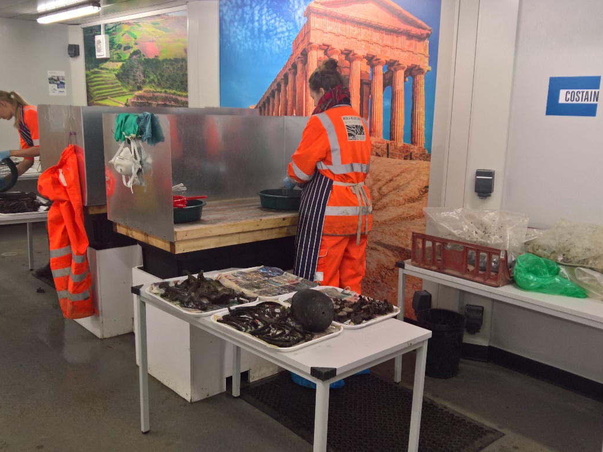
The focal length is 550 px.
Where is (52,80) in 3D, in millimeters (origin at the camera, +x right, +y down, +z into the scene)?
(-3304, -1939, 7299)

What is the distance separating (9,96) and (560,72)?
438 cm

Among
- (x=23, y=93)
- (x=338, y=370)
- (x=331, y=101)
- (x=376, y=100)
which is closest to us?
(x=338, y=370)

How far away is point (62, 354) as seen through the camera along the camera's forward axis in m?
3.52

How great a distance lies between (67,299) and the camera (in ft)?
11.7

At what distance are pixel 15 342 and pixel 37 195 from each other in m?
1.87

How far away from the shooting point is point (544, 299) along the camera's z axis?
2473 mm

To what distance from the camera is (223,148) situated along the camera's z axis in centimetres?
345

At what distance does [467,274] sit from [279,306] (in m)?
1.11

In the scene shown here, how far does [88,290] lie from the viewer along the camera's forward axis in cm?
362

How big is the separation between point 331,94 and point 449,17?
3.39 feet

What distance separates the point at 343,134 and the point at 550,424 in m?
1.84

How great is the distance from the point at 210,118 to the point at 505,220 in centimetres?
178

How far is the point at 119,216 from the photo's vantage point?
10.5 feet

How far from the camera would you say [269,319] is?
2.00 m

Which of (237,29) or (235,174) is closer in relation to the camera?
(235,174)

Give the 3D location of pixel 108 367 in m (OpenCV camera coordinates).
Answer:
(-1.17, 0.86, 3.35)

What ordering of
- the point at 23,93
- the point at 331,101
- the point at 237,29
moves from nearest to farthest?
the point at 331,101, the point at 237,29, the point at 23,93

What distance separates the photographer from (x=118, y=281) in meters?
3.73

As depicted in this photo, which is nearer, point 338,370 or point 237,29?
point 338,370

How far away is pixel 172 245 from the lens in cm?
272

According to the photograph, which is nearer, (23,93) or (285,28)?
(285,28)

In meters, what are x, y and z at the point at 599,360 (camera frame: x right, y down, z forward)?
(1.64, 0.75, 3.08)
